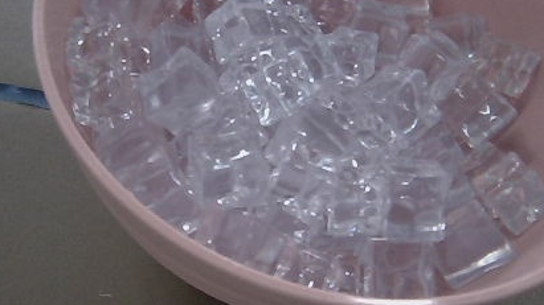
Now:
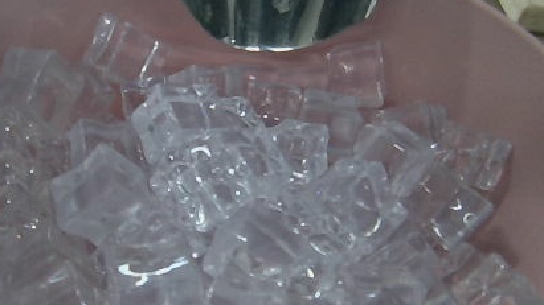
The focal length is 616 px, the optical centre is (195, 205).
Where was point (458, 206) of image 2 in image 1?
[486, 111]
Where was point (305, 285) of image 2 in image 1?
[351, 173]
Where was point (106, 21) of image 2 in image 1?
out of view
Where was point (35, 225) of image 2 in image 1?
[128, 115]
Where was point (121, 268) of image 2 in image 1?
[199, 154]
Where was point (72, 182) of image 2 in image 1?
[155, 80]
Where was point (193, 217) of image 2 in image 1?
[259, 112]
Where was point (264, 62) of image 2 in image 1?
out of view
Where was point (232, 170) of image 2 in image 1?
[295, 74]
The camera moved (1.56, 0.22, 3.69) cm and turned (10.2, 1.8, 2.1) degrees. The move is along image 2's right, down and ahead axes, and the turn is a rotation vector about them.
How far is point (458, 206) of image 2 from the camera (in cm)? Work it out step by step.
In image 1: (486, 111)
Lens distortion: small
Corrected for the turn = (486, 111) rotated by (-10.2, -1.8, -2.1) degrees = (458, 212)
Shift in y = 212 - 206 = 6 px, too small to triangulate
Estimated depth ≈ 20.7 cm
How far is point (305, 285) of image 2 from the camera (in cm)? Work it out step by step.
In image 1: (351, 173)
Lens distortion: small
Corrected for the turn = (351, 173) rotated by (-10.2, -1.8, -2.1) degrees = (332, 278)
Shift in x = 332 - 305 = 27 px
Pixels from centre = 332 - 195 = 137 px
Depth = (focal length × move right - pixels from centre × move ahead) / shift = (616 × 1.56 - 137 × 3.69) / 27 = (960.96 - 505.53) / 27 = 455.43 / 27 = 16.9 cm
